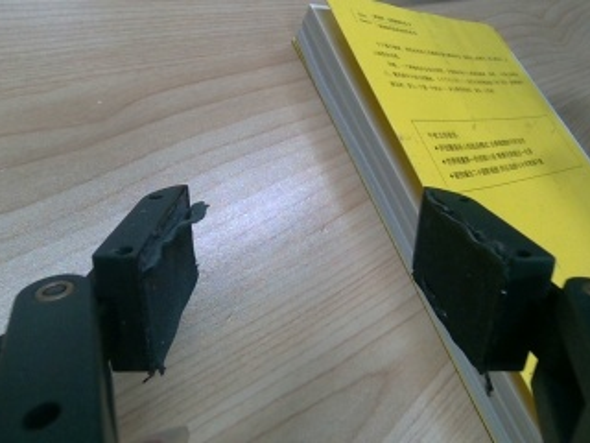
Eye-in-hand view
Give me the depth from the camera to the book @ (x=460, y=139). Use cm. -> Looking through the camera, the book @ (x=460, y=139) is about 17.4 centimeters away.
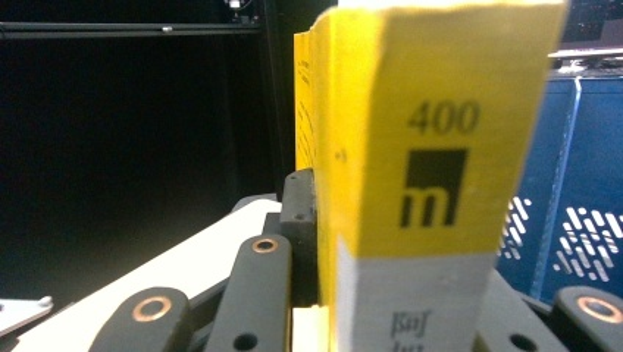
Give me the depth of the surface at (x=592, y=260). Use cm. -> Looking through the camera, the surface at (x=592, y=260) is about 35.4 centimeters away.
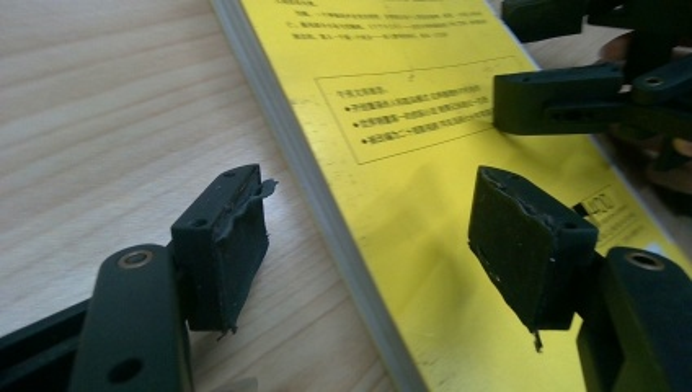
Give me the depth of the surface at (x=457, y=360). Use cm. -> Looking through the camera, the surface at (x=457, y=360) is about 10.2 centimeters away.
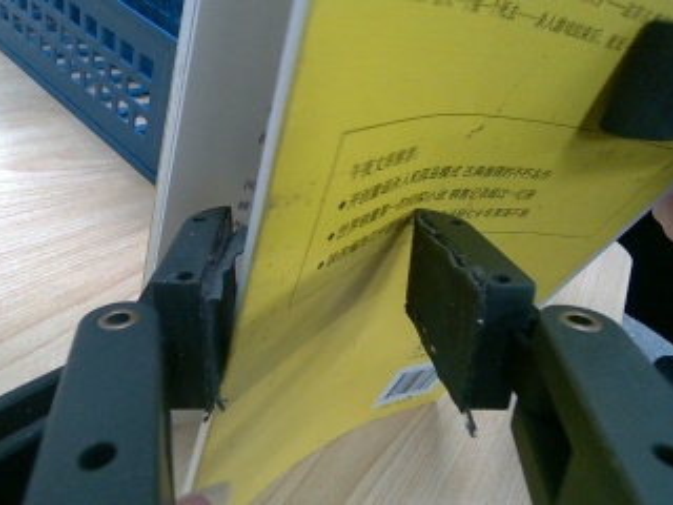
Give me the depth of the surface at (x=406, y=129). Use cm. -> Looking through the camera, the surface at (x=406, y=129) is about 9.2 centimeters away.
